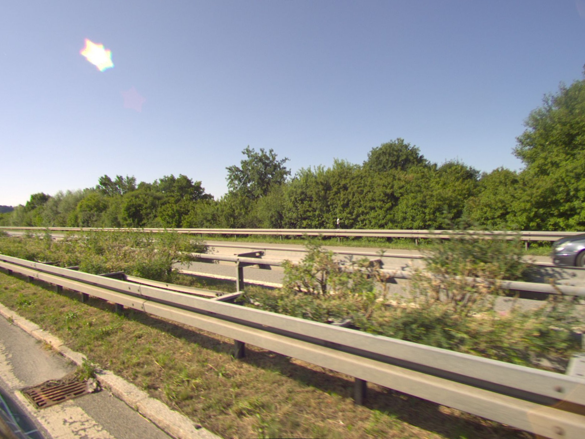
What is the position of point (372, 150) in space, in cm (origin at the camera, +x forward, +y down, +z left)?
(3793, -692, -830)

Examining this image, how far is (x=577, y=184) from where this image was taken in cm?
1343

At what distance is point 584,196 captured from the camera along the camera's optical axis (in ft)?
44.8

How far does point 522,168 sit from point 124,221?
3745 cm

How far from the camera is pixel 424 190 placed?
18642 millimetres

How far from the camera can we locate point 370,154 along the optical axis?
127ft

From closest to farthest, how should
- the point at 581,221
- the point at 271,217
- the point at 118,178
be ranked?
the point at 581,221
the point at 271,217
the point at 118,178

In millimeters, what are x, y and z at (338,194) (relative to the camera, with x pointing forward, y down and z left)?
(21939, -1457, -2725)

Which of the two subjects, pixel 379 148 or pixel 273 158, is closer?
pixel 379 148

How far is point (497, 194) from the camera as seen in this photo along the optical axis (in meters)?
16.9

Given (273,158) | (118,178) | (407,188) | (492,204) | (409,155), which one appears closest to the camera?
(492,204)

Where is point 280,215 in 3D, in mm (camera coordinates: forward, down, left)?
(24649, -261, 816)

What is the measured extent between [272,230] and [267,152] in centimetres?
2658

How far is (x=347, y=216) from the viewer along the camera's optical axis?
20.4 meters

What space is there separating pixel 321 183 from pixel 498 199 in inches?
392

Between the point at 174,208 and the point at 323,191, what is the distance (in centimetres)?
1741

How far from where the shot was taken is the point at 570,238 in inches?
474

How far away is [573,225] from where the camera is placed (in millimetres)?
13507

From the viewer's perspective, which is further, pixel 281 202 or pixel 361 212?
pixel 281 202

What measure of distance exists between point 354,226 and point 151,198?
2929cm

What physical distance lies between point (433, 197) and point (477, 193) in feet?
7.99

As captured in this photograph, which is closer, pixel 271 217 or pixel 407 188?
pixel 407 188

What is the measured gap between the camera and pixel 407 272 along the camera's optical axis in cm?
356
